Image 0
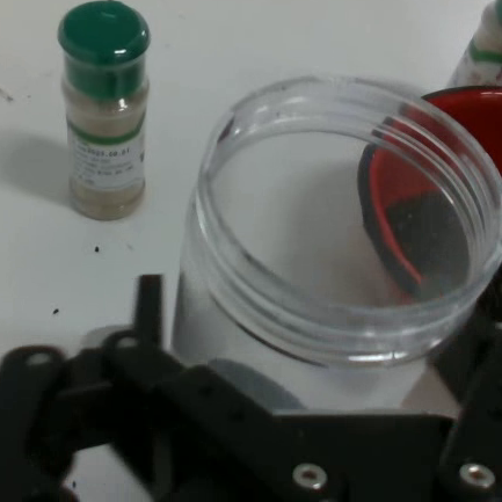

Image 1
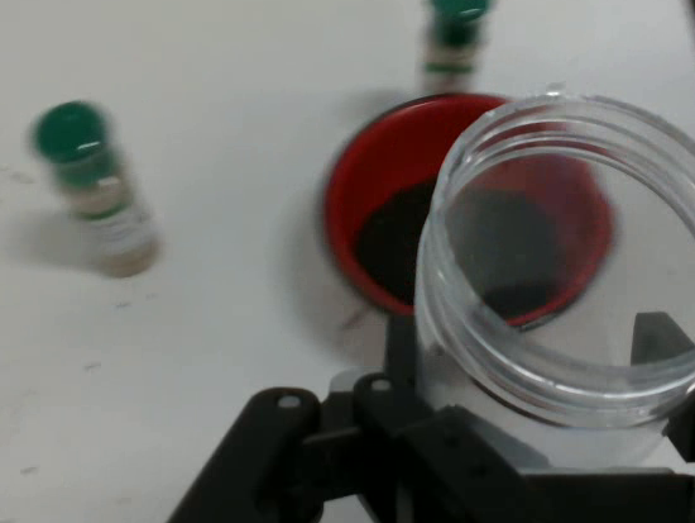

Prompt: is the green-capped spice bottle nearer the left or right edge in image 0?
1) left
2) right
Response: 1

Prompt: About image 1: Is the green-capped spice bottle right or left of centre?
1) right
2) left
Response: 2

